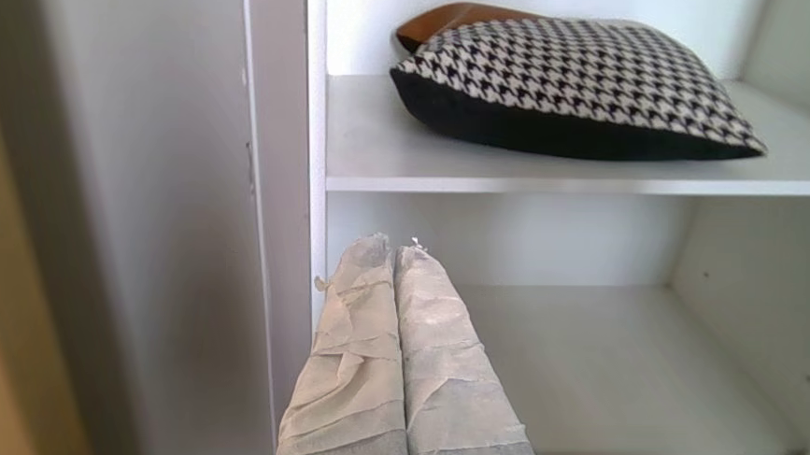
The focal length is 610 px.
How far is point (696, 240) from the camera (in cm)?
119.2
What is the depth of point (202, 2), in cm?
48.3
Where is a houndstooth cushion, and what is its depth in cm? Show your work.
Pixel: (571, 87)
Edge pixels: (394, 80), (727, 95)
Apparent size = √((727 − 394)² + (95 − 80)²) = 333 px
Actual size ≈ 38.6 cm
Distance from the camera = focal length × actual size ÷ apparent size = 610 × 38.6 ÷ 333 = 70.7 cm
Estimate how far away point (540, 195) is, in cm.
117.6
